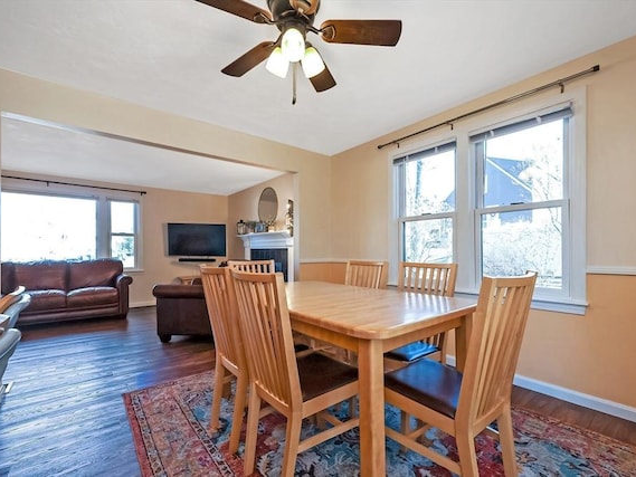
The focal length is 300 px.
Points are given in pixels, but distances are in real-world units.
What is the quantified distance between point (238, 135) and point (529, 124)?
2.81 metres

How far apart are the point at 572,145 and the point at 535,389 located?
184 centimetres

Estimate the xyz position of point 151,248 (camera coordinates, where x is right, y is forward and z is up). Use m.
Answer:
(-3.33, 6.03, -0.20)

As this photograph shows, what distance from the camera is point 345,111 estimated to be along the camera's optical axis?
114 inches

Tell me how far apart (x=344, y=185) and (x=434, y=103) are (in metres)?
1.57

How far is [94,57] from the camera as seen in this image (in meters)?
2.11

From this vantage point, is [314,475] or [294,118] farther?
[294,118]

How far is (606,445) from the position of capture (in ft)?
5.22

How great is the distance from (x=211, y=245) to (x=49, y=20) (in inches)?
193

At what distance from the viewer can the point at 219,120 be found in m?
3.09

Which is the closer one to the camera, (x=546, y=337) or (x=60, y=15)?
(x=60, y=15)

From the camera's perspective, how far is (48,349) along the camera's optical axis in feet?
10.9

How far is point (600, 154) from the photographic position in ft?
6.45

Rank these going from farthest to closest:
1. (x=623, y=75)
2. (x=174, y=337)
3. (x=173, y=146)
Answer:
(x=174, y=337) > (x=173, y=146) > (x=623, y=75)

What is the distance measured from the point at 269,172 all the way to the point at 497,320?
14.1 ft

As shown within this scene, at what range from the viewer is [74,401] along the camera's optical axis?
2153 millimetres

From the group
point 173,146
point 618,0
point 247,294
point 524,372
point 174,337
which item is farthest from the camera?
point 174,337

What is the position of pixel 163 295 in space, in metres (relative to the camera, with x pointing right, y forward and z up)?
(-1.78, 3.48, -0.66)

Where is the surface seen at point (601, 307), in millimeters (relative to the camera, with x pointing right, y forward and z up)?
(1917, 1951, -467)

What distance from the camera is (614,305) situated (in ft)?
6.24

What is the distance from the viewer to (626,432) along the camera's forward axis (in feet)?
5.59

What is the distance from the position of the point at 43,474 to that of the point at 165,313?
6.87 ft

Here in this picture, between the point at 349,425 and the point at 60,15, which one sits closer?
the point at 349,425
